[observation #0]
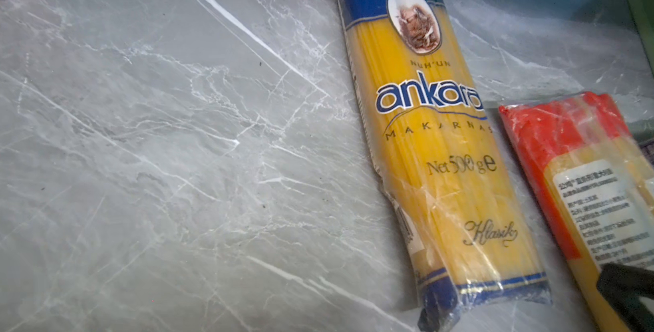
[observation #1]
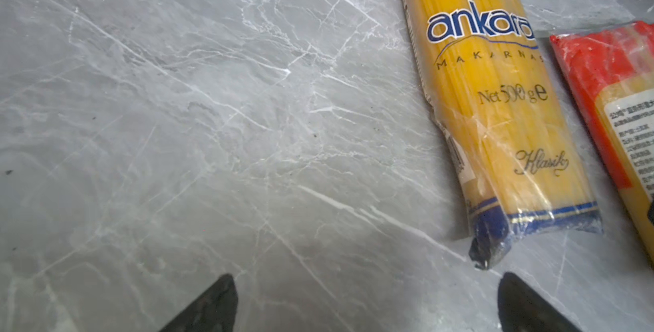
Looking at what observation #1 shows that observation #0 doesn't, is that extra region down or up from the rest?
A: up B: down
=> B
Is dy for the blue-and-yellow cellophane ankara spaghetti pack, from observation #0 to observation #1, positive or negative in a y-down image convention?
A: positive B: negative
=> B
